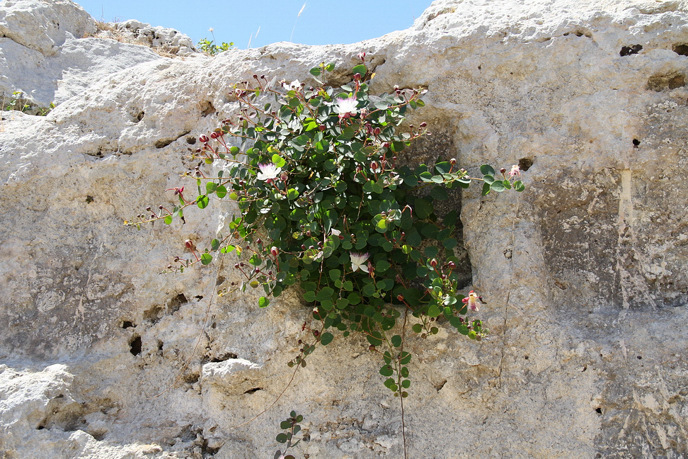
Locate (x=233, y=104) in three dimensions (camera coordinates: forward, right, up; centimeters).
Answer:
(252, -51, 57)

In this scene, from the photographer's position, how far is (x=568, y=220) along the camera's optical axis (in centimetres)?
216

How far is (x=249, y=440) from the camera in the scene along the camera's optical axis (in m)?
2.17

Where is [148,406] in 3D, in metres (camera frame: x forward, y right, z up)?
(2.33, -0.83, -0.75)

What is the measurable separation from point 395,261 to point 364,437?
0.69m

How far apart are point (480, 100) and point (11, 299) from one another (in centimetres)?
228

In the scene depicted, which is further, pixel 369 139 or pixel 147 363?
pixel 147 363

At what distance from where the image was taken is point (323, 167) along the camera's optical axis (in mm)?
2033

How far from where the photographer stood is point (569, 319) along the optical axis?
207cm

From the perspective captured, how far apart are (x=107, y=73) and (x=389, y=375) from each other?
3869 mm

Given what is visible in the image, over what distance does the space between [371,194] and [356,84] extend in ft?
1.39

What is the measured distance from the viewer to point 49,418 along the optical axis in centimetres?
217

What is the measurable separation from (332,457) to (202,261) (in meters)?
0.91

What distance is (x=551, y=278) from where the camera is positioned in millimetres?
2135

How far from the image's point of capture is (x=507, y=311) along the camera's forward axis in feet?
6.81

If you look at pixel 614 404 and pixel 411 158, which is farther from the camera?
pixel 411 158

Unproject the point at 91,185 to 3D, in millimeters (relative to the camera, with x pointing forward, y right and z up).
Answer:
(2648, -1218, 210)

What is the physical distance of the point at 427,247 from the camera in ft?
6.55

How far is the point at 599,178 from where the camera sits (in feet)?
7.06

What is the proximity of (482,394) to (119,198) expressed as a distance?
1876 millimetres
